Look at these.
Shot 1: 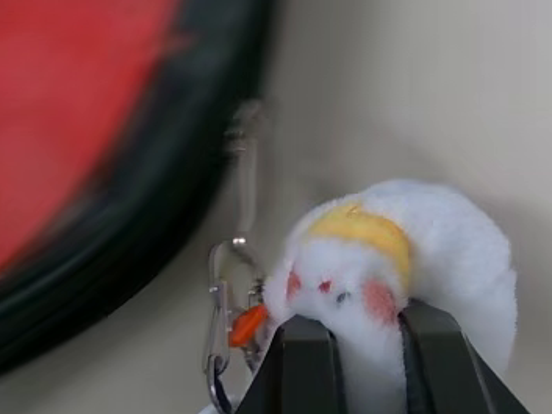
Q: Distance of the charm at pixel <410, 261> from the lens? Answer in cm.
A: 9.1cm
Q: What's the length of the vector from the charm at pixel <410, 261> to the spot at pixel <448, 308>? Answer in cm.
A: 0.9cm
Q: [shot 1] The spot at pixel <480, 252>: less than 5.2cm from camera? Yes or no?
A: no
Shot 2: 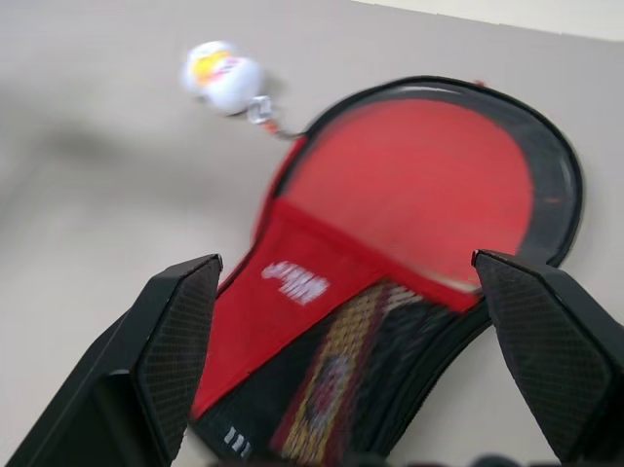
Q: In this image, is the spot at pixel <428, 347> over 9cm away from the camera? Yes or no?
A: yes
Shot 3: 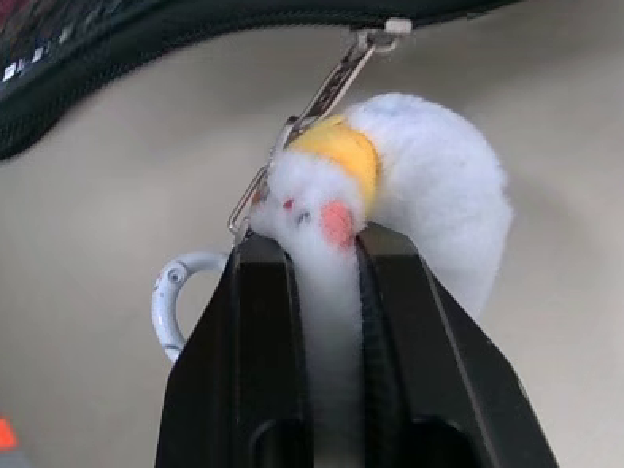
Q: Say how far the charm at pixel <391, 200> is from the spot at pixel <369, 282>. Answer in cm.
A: 2.3cm
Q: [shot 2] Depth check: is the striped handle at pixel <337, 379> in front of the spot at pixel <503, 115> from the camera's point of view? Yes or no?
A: yes
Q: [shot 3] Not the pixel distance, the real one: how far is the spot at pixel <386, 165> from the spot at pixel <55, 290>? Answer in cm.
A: 12.0cm
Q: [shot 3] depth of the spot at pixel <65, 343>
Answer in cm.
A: 17.8cm
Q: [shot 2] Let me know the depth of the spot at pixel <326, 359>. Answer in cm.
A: 18.6cm
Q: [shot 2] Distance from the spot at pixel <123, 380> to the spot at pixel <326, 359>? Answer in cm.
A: 13.8cm
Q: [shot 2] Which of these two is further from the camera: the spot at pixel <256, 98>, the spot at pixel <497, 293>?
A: the spot at pixel <256, 98>
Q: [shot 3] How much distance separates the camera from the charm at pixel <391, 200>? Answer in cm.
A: 9.5cm
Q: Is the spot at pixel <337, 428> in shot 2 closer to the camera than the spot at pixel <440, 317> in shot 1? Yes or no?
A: no
